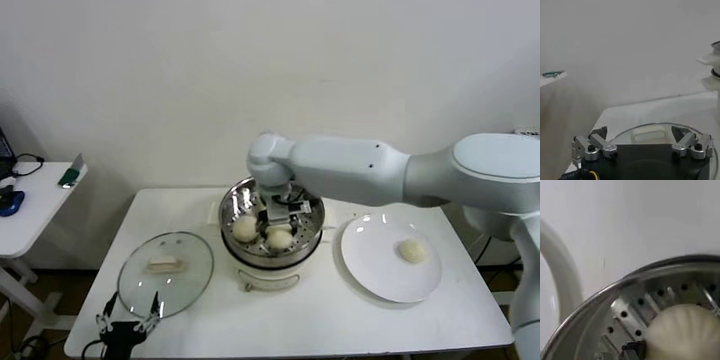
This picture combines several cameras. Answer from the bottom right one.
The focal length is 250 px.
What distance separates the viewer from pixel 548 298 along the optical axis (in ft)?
1.405

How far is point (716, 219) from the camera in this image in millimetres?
370

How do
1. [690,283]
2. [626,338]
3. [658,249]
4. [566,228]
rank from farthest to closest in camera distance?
[566,228], [658,249], [626,338], [690,283]

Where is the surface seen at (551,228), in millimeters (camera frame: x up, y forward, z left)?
(65, 435, 121)

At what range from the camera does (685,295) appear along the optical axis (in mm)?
248

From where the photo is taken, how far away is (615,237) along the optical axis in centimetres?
41.1

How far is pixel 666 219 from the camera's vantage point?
38.9 cm

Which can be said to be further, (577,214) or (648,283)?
(577,214)

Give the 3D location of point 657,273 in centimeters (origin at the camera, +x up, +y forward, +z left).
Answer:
(-0.3, 18.7, -2.1)

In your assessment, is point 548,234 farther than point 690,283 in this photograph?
Yes

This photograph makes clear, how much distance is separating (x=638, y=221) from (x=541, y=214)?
0.158 metres

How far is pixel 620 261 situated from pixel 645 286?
16.3 cm

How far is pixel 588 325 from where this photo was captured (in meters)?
0.272

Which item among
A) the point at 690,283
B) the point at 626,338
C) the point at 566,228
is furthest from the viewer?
the point at 566,228

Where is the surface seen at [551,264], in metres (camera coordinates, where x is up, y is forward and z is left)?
(0.008, 0.443, 0.126)

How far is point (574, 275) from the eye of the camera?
435 millimetres

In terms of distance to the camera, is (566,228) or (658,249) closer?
(658,249)

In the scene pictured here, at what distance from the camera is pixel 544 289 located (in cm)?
43.1

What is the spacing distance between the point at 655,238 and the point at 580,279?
0.461ft

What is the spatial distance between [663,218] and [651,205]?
2.7 centimetres

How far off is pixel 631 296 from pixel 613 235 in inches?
6.78

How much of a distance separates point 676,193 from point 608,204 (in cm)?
10.6

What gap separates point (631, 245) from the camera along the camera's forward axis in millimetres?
406
